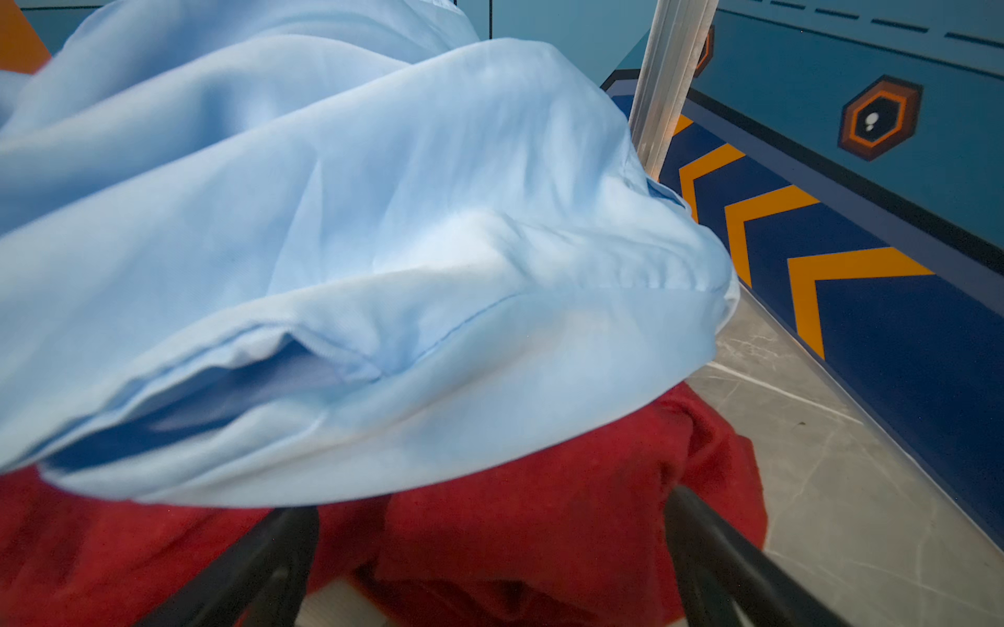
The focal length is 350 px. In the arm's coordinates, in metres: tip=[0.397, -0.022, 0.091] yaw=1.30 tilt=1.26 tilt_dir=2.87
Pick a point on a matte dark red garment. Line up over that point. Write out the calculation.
Matte dark red garment: at (527, 543)
Where the gripper would land: (486, 508)
Offset right in the picture ≈ 0.012 m
Offset up in the picture ≈ -0.005 m
Picture right, in the arm's axes = (cos(yaw), sin(yaw)) = (cos(1.30), sin(1.30)) = (0.267, 0.964)
Picture up, in the arm's axes = (-sin(yaw), cos(yaw)) = (-0.964, 0.267)
Move = offset right * picture right + offset up * picture up = 0.012 * (0.267, 0.964) + (-0.005) * (-0.964, 0.267) = (0.008, 0.010) m
Goal = tip + move = (0.397, -0.022) + (0.008, 0.010) = (0.405, -0.012) m
Length of the move = sqrt(0.008^2 + 0.010^2) = 0.013 m
Lined up before the move (within 0.02 m)? 0.013 < 0.02, so yes
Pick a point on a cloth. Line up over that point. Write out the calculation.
Cloth: at (350, 266)
Where the gripper would land: (486, 508)
Offset right in the picture ≈ -0.040 m
Offset up in the picture ≈ 0.051 m
Picture right, in the arm's axes = (cos(yaw), sin(yaw)) = (cos(1.30), sin(1.30)) = (0.267, 0.964)
Picture up, in the arm's axes = (-sin(yaw), cos(yaw)) = (-0.964, 0.267)
Move = offset right * picture right + offset up * picture up = -0.040 * (0.267, 0.964) + 0.051 * (-0.964, 0.267) = (-0.060, -0.025) m
Goal = tip + move = (0.397, -0.022) + (-0.060, -0.025) = (0.337, -0.047) m
Length of the move = sqrt((-0.060)^2 + (-0.025)^2) = 0.065 m
Lined up before the move (within 0.02 m)? 0.065 >= 0.02, so no
